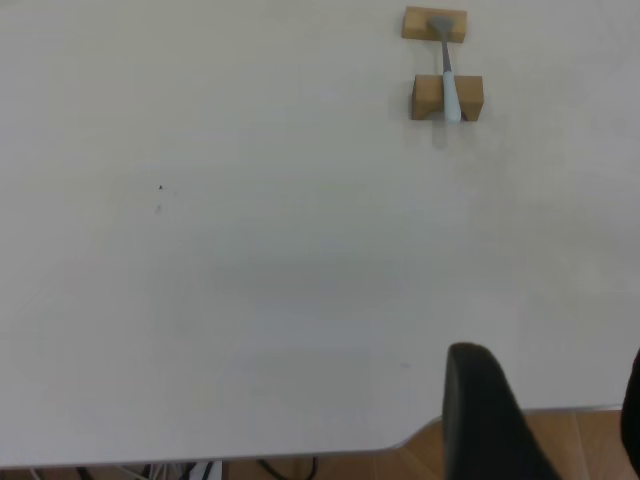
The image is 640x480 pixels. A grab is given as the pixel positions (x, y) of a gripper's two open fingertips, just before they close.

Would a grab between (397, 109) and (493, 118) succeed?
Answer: Yes

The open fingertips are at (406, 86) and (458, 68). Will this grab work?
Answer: No

